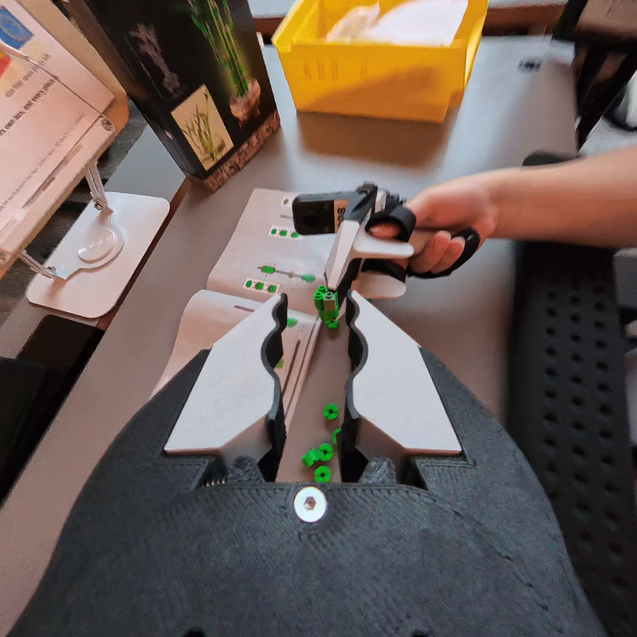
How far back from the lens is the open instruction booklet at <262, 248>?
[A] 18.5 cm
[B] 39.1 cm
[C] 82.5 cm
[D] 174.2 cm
B

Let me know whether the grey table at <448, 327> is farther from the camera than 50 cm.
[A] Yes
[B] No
B

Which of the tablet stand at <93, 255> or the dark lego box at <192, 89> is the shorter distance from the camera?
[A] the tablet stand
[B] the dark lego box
B

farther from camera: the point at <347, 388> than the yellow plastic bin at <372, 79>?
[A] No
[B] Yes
A

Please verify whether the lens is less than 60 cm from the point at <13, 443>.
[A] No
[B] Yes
B

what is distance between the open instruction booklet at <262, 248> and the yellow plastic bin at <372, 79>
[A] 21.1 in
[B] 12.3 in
B

